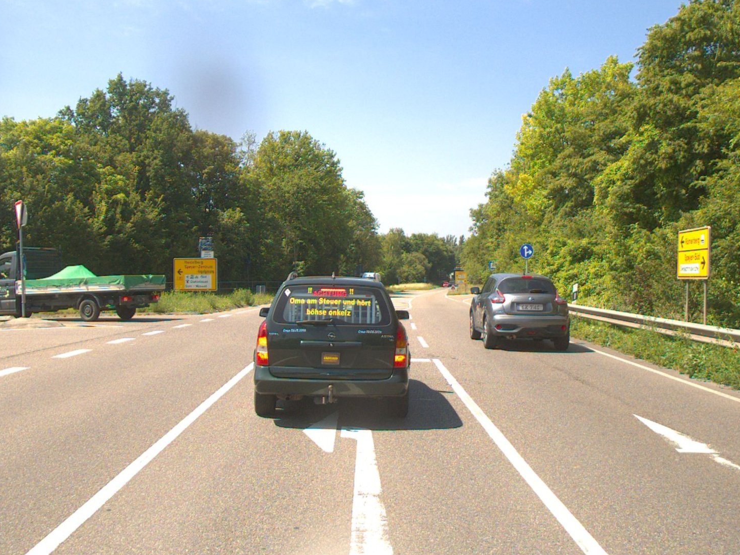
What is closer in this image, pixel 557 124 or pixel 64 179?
pixel 557 124

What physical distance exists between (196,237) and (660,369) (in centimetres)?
5430

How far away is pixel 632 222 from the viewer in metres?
28.6

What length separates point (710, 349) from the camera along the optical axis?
1393 centimetres

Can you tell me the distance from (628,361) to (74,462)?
11.1 meters

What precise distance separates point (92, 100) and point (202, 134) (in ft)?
36.3

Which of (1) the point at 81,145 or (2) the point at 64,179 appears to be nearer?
(2) the point at 64,179

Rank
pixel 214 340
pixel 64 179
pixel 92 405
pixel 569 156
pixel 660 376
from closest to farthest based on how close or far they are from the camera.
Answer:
pixel 92 405
pixel 660 376
pixel 214 340
pixel 569 156
pixel 64 179

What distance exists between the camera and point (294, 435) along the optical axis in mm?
7815

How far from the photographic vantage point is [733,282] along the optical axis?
18.0 metres

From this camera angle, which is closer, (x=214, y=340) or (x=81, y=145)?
(x=214, y=340)

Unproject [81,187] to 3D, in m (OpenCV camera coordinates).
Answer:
(-19.95, -5.91, 56.56)

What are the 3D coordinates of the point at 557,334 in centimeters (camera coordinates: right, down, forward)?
(365, 105, 1602)

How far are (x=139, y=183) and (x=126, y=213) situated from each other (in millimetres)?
9555

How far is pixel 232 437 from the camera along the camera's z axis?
762 centimetres

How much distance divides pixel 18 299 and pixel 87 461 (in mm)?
22407

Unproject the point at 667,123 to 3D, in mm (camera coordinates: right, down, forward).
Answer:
(10314, -5071, 28473)

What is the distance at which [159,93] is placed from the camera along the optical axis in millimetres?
62037

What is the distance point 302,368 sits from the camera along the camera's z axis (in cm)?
802

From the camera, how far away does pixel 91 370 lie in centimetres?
1240

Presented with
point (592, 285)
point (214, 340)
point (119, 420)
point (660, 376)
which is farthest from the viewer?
point (592, 285)

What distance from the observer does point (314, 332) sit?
26.4 feet

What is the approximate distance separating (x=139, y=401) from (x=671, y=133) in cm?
2140
